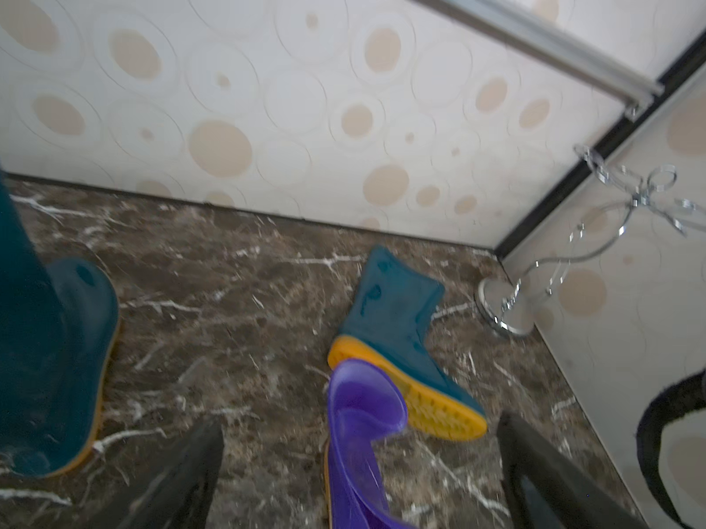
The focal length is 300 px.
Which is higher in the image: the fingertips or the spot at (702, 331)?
the spot at (702, 331)

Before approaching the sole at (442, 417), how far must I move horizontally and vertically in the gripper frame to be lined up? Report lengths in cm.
right 11.6, down 27.4

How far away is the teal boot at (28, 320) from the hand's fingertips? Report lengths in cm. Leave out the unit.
30.9

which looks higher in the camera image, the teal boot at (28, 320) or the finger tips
the teal boot at (28, 320)

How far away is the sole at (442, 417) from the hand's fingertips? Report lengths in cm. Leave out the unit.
36.6

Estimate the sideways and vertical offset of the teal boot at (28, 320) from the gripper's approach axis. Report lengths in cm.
left 27.2, down 6.1

